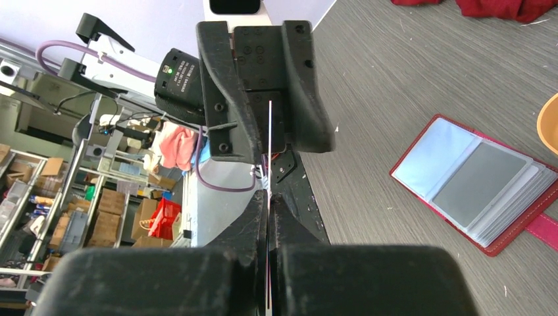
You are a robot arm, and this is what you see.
which is nearer, point (491, 24) or point (310, 40) Answer: Point (310, 40).
which is nearer, point (80, 205) or point (500, 255) Answer: Point (500, 255).
which is nearer, point (33, 62) or point (107, 277) Answer: Point (107, 277).
the depth at point (304, 150) in centimetres? Answer: 20.6 centimeters.
Compute the norm of the vector from point (491, 24) to point (500, 255). Measure in centimetres. Answer: 28.5 centimeters.
what's the real distance point (33, 62) to point (310, 40)
Measure in centimetres. Answer: 70.8 centimeters.
How much is the distance from point (80, 205) to point (304, 150) in centimetres? Answer: 436.4 centimeters.
